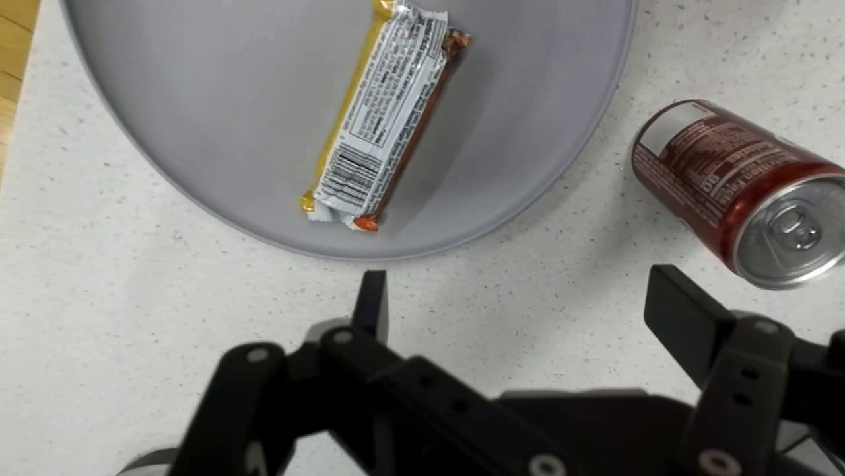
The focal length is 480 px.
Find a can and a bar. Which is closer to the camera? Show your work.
Can: at (732, 178), depth: about 20.2 cm
Bar: at (383, 119), depth: about 23.6 cm
Depths: 20.2 < 23.6
Answer: can
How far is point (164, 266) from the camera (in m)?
0.310
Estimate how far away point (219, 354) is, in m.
0.350
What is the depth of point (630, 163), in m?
0.288
